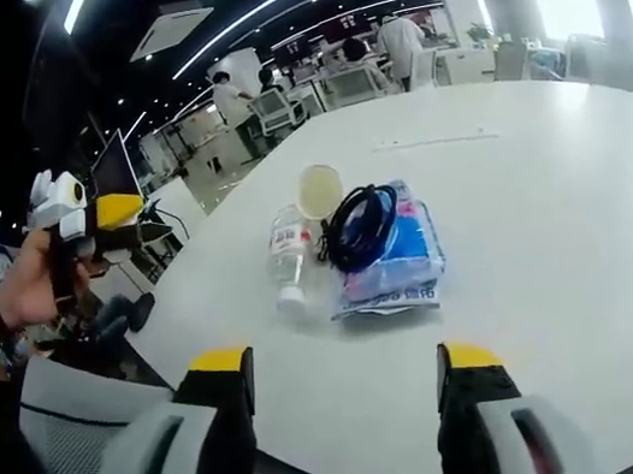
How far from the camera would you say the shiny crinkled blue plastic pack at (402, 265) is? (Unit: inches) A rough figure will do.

I'd estimate 9 inches.

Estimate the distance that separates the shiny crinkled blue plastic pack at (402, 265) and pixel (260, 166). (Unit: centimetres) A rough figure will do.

Just about 73 centimetres.

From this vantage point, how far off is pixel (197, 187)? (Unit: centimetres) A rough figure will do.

459 centimetres, roughly.

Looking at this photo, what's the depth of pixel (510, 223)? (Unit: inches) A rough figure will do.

Estimated at 9 inches.

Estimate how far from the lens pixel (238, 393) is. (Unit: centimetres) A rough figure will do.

I'd say 7 centimetres.

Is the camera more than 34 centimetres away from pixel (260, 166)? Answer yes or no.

yes

